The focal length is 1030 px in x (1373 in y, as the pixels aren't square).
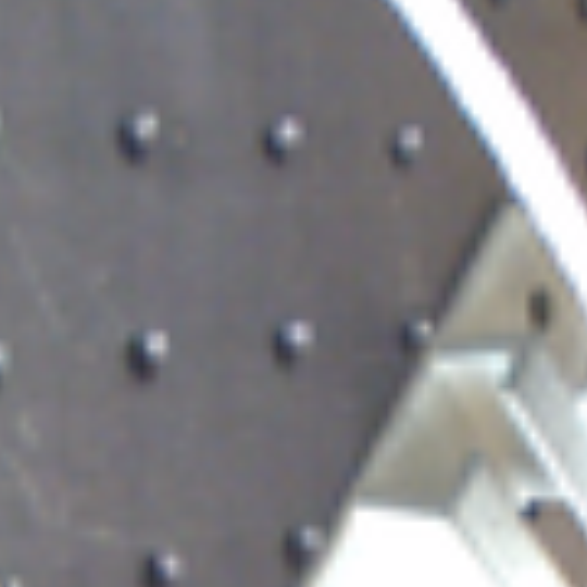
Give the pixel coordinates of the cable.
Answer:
(435, 34)

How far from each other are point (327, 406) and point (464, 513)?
3.1cm

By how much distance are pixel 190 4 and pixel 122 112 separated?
0.018 meters

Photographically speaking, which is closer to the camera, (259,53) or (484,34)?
(259,53)

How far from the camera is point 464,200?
0.183m

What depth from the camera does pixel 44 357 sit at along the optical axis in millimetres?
144

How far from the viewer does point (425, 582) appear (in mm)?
163

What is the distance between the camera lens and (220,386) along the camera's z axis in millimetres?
157

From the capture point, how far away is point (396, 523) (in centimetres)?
15.4

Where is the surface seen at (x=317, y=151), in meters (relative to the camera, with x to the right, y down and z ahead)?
(0.004, -0.017, 0.168)

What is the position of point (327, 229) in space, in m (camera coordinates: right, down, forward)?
(0.006, -0.008, 0.168)

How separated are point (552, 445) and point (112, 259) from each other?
0.070 m

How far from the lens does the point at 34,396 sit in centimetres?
14.2

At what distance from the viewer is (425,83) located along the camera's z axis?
0.591ft

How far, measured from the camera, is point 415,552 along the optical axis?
0.157 metres

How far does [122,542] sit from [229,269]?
0.036 metres

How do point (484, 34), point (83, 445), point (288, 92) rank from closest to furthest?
point (83, 445), point (288, 92), point (484, 34)

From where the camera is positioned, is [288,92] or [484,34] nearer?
[288,92]
